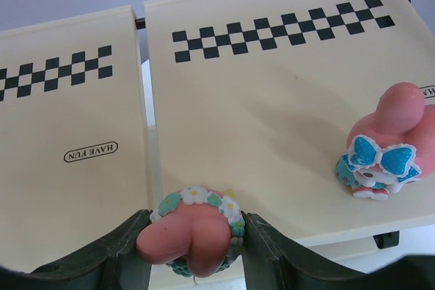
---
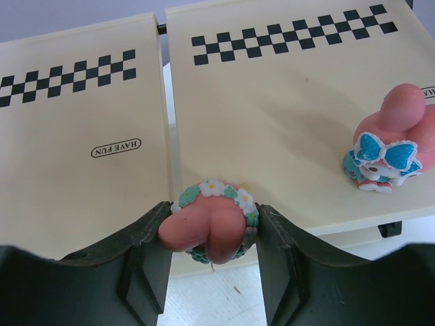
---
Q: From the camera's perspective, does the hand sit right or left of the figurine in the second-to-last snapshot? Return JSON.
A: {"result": "left"}
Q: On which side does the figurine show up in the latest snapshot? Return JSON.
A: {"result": "right"}
